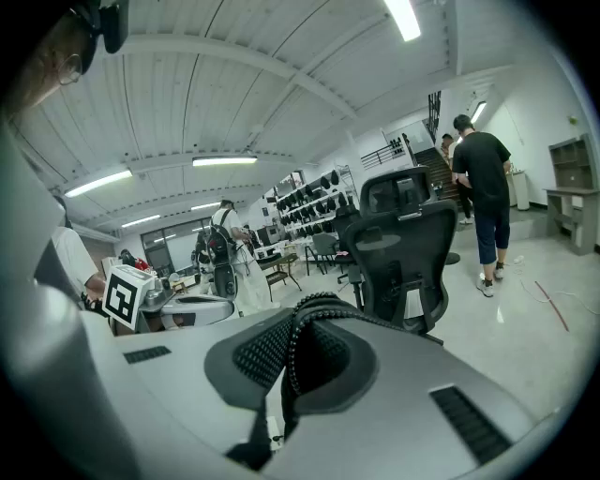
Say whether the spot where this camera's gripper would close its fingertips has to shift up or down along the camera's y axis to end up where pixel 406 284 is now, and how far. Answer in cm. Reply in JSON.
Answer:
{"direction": "down", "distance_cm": 17.6}

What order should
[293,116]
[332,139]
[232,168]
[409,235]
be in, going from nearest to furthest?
[409,235], [293,116], [332,139], [232,168]

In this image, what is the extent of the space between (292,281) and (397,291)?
8.179 ft

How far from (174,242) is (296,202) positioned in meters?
4.67

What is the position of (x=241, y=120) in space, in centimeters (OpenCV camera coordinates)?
(-91.6, -195.0, 190.4)

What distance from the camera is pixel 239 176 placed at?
4.04 metres

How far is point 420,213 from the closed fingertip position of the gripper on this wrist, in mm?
608

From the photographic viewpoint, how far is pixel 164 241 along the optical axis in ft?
13.96

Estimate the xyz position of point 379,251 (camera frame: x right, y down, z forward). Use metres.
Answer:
(0.384, 0.068, 0.604)

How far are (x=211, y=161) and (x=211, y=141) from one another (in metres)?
0.40

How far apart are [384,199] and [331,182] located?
7.364 feet

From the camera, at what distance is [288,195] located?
3619mm

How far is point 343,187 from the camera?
8.177 feet

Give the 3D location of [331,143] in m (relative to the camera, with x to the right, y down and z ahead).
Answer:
(0.825, -2.191, 2.957)

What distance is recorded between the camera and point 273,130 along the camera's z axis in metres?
2.47

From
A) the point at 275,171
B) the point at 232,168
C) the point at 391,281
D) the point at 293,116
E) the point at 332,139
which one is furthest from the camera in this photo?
the point at 275,171

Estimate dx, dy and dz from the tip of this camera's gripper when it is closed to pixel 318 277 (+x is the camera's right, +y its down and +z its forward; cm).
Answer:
(45.1, 75.8, 269.8)

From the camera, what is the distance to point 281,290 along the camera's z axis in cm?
267.2

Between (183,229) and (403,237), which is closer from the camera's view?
(403,237)

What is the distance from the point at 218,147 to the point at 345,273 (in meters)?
3.51

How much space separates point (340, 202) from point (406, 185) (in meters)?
2.21

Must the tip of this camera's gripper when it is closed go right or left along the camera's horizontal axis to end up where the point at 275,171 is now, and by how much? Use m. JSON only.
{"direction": "left", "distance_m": 0.703}

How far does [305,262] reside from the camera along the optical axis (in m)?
4.02

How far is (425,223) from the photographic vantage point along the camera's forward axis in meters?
0.48

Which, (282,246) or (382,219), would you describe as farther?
(282,246)

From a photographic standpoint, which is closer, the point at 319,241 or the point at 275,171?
the point at 319,241

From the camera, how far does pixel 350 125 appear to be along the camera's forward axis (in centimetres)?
248.5
